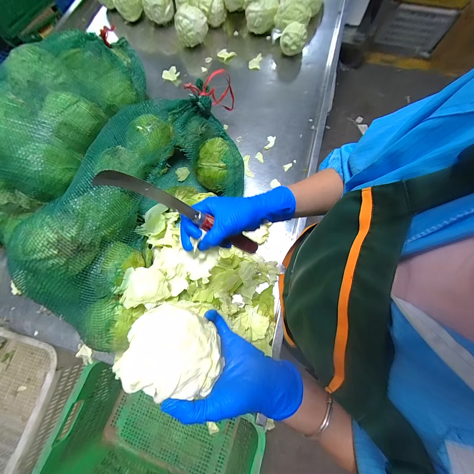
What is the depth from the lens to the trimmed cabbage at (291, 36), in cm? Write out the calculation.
Edge pixels: (293, 21), (293, 56)
Physical span parallel to the image plane ≈ 13.2 cm
Span in pixels = 56 − 21 = 35 px
Focal length ≈ 210 px
Depth = focal length × physical span ÷ span in pixels = 210 × 13.2 ÷ 35 = 79.2 cm
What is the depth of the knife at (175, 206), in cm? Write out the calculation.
Edge pixels: (98, 173), (257, 245)
Physical span parallel to the image plane ≈ 22.7 cm
Span in pixels = √((257 − 98)² + (245 − 173)²) = 175 px
Depth = focal length × physical span ÷ span in pixels = 210 × 22.7 ÷ 175 = 27.2 cm
